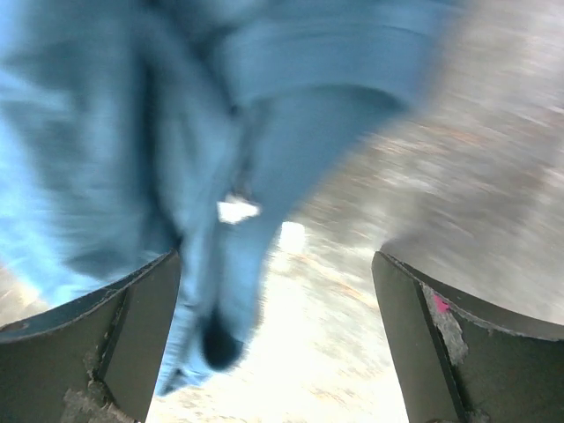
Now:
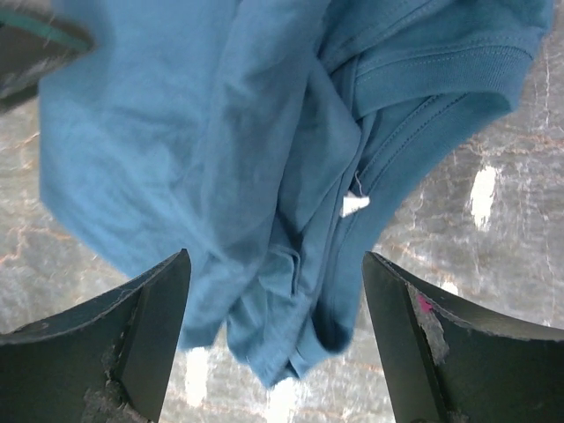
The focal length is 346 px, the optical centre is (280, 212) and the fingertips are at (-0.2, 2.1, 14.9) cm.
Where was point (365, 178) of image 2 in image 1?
[252, 180]
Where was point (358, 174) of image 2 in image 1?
[240, 175]
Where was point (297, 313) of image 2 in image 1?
[178, 325]
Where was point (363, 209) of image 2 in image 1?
[256, 216]
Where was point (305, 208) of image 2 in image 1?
[183, 210]
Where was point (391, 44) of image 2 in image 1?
[271, 13]
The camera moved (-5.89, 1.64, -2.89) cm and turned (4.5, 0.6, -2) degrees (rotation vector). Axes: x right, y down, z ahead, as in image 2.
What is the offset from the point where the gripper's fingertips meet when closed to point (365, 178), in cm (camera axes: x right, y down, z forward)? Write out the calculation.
Match in image 1: (252, 180)
Lens distortion: small
Without the rotation = (252, 180) rotated by (-4.5, -0.6, 2) degrees = (249, 206)
Disparity in x = 249 − 365 = -116 px
Pixels from centre = 249 − 280 = -31 px
Depth = (focal length × move right − pixels from centre × move ahead) / disparity = (346 × (-5.89) − (-31) × (-2.89)) / (-116) = (-2037.94 − 89.59) / (-116) = -2127.53 / (-116) = 18.3 cm
Right of the camera = (x − centre x) × depth / focal length = (365 − 280) × 18.3 / 346 = 4.5 cm
Down from the camera = (y − centre y) × depth / focal length = (178 − 212) × 18.3 / 346 = -1.8 cm
Offset = (right, down, depth) − fingertips = (4.5, -1.8, 18.3) − (-0.2, 2.1, 14.9) = (4.7, -3.9, 3.4) cm
Would closing now pinch that exact spot? no
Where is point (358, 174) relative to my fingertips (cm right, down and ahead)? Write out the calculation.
Match in image 1: (240, 175)
Lens distortion: small
Without the rotation = (240, 175) rotated by (-4.5, -0.6, 2) degrees = (237, 201)
Disparity in x = 237 − 358 = -121 px
Pixels from centre = 237 − 280 = -43 px
Depth = (focal length × move right − pixels from centre × move ahead) / disparity = (346 × (-5.89) − (-43) × (-2.89)) / (-121) = (-2037.94 − 124.27) / (-121) = -2162.21 / (-121) = 17.9 cm
Right of the camera = (x − centre x) × depth / focal length = (358 − 280) × 17.9 / 346 = 4.0 cm
Down from the camera = (y − centre y) × depth / focal length = (174 − 212) × 17.9 / 346 = -2.0 cm
Offset = (right, down, depth) − fingertips = (4.0, -2.0, 17.9) − (-0.2, 2.1, 14.9) = (4.2, -4.1, 3.0) cm
Would closing now pinch that exact spot? no
